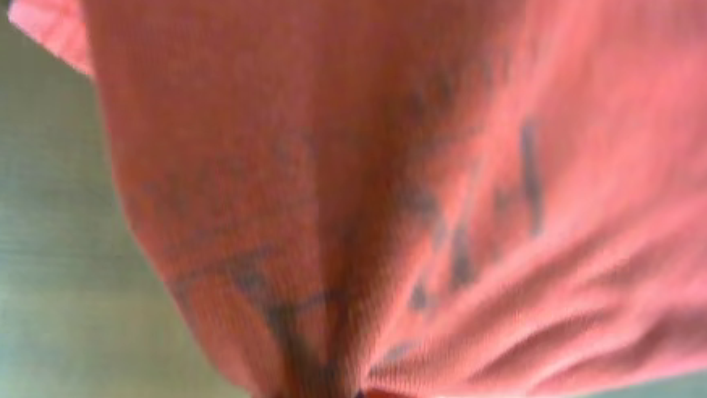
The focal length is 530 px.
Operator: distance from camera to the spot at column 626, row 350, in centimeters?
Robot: 26.9 centimeters
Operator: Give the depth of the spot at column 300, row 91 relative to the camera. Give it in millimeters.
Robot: 185 millimeters
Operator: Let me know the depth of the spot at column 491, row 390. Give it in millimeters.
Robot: 258 millimeters
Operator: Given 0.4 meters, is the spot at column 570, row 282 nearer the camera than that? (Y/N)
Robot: Y
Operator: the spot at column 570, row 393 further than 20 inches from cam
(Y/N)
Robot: N
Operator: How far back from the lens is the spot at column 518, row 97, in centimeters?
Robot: 20.0 centimeters
